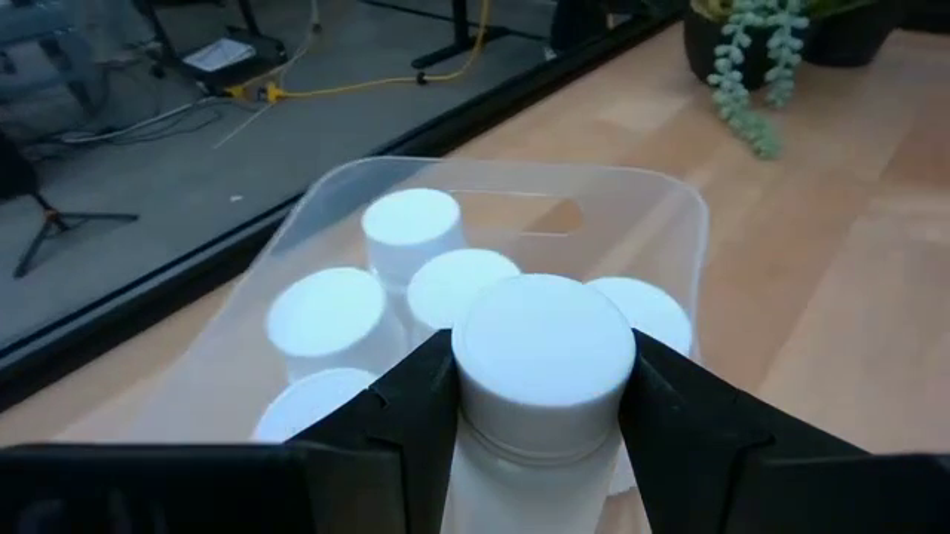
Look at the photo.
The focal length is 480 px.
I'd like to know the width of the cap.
33 mm
